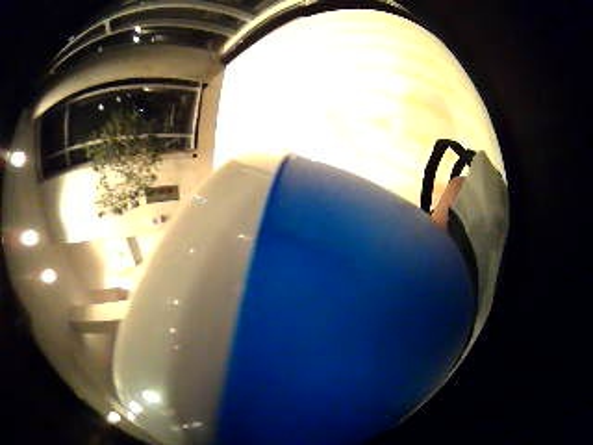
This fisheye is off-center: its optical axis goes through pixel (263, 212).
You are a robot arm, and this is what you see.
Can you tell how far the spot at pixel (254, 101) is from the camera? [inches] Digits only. 16.5
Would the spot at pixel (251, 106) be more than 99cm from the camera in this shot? no
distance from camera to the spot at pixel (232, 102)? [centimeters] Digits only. 53.4
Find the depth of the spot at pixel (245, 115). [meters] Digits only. 0.471
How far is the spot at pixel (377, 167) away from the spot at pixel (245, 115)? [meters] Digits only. 0.473
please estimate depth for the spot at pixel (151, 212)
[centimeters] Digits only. 248.3
